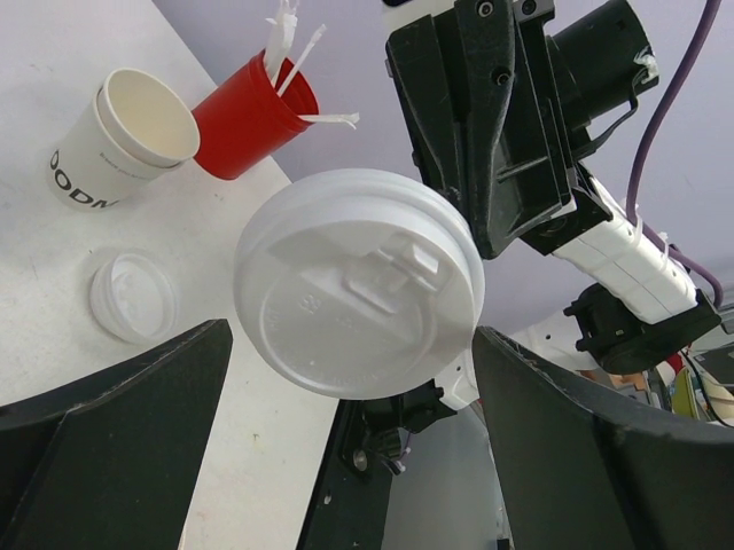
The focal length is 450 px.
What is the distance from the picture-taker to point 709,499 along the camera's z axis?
0.051 m

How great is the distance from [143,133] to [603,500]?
0.470 meters

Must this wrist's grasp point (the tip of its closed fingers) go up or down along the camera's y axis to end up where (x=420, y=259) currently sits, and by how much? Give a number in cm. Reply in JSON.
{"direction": "up", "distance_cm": 2.3}

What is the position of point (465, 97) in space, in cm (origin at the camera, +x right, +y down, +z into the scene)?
(4.5, -8.2, 20.1)

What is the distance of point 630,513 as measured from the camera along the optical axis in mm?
61

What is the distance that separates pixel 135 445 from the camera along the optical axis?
0.090 metres

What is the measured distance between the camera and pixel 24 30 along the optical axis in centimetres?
45.6

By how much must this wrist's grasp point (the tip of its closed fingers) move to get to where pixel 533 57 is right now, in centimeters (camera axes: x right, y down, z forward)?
(8.6, -12.3, 6.4)

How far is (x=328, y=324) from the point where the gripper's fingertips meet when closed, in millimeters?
7

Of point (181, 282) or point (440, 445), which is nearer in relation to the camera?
point (181, 282)

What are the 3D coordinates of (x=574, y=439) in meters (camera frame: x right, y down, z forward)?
(0.036, 0.027, 0.076)

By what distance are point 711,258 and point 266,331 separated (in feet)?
2.921

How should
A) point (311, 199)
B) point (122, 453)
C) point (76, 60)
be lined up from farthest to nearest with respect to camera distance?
point (76, 60), point (311, 199), point (122, 453)

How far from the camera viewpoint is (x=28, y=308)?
1.179ft

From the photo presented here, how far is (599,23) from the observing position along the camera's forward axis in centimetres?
24.8

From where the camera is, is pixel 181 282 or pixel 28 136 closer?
pixel 28 136

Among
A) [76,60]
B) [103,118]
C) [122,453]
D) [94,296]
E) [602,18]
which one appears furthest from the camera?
[76,60]

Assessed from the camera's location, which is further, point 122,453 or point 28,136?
point 28,136

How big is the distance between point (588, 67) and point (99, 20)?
22.66 inches

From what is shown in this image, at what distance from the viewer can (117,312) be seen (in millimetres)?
400

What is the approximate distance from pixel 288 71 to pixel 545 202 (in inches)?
19.46

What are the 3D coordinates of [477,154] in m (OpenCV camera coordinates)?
(0.043, -0.048, 0.173)

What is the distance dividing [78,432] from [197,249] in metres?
0.494

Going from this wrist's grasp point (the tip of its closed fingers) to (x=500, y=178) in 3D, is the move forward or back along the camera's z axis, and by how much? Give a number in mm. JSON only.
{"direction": "forward", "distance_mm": 34}

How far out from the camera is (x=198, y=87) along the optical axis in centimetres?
66.2

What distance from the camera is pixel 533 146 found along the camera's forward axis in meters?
0.206

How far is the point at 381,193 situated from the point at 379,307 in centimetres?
3.6
